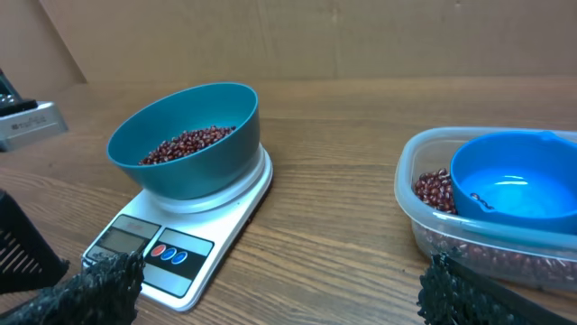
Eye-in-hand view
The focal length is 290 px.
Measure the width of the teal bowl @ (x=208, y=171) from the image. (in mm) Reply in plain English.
The estimated width of the teal bowl @ (x=208, y=171) is 134 mm.

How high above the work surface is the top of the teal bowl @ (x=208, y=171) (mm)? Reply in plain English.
Measured up from the work surface, the highest point of the teal bowl @ (x=208, y=171) is at 102 mm.

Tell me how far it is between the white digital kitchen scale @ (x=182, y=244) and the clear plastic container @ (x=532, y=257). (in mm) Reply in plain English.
distance from the white digital kitchen scale @ (x=182, y=244) to the clear plastic container @ (x=532, y=257) is roughly 279 mm

